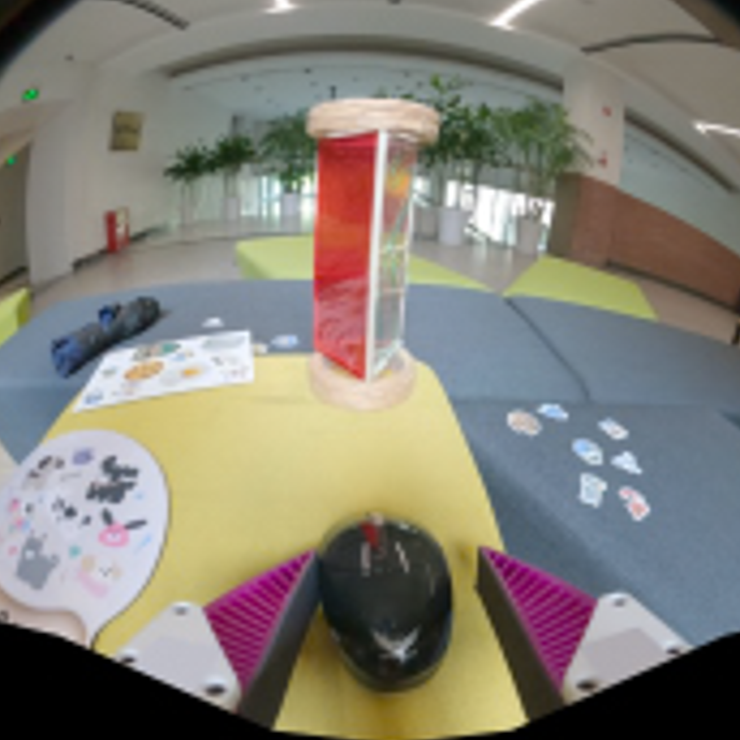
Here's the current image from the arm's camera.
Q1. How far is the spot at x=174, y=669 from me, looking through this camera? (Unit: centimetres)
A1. 5.8 cm.

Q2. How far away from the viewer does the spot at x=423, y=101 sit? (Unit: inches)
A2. 132.1 in.

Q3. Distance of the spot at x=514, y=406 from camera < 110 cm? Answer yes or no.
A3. Yes.

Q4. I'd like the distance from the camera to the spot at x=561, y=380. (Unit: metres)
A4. 0.515 m.

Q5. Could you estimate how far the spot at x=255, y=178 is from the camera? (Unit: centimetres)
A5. 540.2 cm.

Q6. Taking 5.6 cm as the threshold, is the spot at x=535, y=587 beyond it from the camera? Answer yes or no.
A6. Yes.

